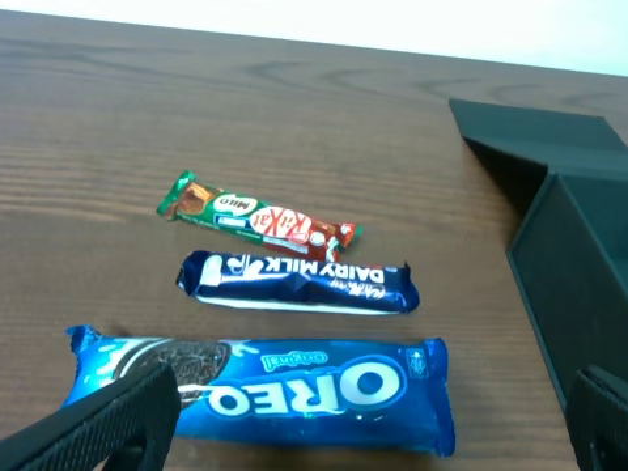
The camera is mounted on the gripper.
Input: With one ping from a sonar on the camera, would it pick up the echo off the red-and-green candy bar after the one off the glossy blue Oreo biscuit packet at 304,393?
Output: Yes.
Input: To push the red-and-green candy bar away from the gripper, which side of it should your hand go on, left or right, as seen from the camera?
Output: Right.
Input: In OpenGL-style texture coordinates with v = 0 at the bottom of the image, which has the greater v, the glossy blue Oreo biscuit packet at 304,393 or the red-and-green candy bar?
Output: The red-and-green candy bar.
